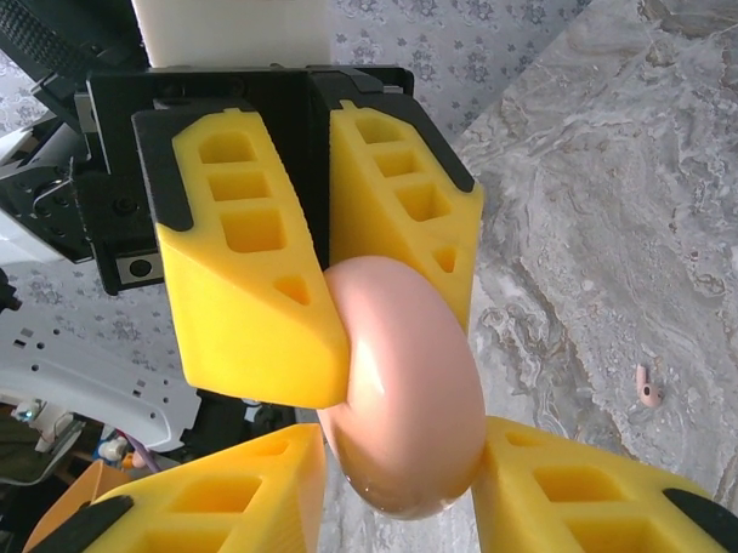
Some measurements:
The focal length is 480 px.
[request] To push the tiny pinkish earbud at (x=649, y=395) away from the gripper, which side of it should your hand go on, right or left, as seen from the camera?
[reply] left
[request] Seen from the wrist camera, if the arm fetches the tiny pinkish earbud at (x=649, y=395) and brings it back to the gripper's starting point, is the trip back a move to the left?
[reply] yes
